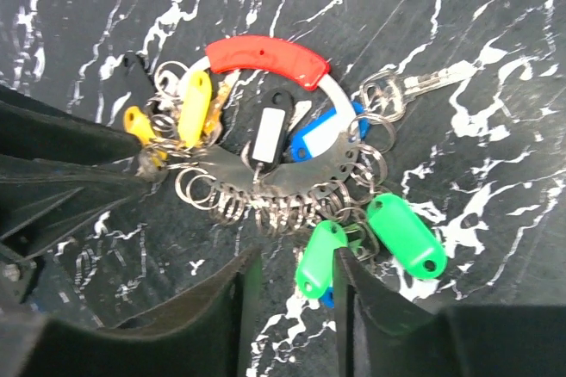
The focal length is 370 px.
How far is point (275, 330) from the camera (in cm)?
23.7
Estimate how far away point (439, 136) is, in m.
0.18
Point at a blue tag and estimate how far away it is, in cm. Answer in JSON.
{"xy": [312, 141], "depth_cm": 20.4}
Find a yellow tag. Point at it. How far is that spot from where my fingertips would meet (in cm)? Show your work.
Where the fingertips would meet: at (294, 254), depth ≈ 14.9 cm
Yellow tag: at (195, 105), depth ≈ 22.4 cm
Ahead = object depth − fingertip depth = 22.4 − 14.9 = 7.5 cm
Right of the fingertips ≈ -6.3 cm
Down from the fingertips ≈ -8.1 cm
Distance = √(ahead² + right² + down²) = √(7.5² + (-6.3)² + (-8.1)²) = 12.7 cm
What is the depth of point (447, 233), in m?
0.18
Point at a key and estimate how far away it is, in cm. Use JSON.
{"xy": [388, 90], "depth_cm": 18.3}
